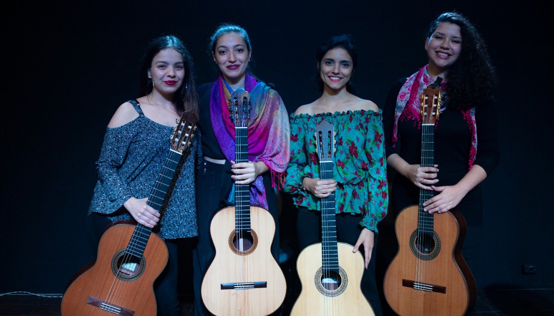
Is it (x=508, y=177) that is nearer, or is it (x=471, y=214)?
(x=471, y=214)

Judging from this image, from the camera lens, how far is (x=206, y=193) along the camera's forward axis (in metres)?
2.28

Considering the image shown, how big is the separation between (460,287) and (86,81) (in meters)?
3.09

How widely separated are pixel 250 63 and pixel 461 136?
68.9 inches

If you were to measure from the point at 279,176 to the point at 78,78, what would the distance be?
2.11 m

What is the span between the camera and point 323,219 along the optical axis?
7.11ft

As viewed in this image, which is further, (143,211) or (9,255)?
(9,255)

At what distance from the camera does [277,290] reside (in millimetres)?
2109

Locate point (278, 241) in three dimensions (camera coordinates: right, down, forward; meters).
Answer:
(0.01, 0.47, 2.28)

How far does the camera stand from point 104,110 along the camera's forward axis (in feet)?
11.1

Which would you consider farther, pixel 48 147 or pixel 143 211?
pixel 48 147

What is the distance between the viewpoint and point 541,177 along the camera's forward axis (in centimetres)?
349

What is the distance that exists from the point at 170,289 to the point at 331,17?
243cm

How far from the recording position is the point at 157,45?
7.24ft

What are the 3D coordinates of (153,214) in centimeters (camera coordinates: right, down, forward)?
(-62, 28, 206)

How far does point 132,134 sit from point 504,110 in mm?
3011

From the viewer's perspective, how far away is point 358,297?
2.11 meters

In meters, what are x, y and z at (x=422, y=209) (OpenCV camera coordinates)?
(0.76, 0.27, 2.13)

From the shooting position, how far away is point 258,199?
2.25 meters

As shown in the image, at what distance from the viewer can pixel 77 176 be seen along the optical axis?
3414 millimetres

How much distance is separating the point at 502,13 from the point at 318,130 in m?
2.31
